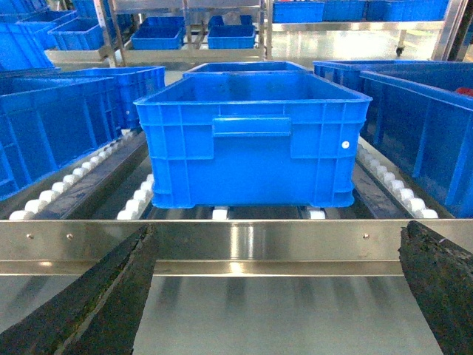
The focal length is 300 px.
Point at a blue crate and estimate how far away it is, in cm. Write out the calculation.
Position in the image: (252, 140)
Endpoints: (146, 135), (359, 133)
Apparent size = √((359 - 146)² + (135 - 133)²) = 213 px
Real size ≈ 29.4 cm
Depth = focal length · real size / apparent size = 300 · 29.4 / 213 = 41.4 cm
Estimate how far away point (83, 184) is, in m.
0.493
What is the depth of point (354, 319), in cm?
65.3
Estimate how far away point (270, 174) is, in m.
0.426
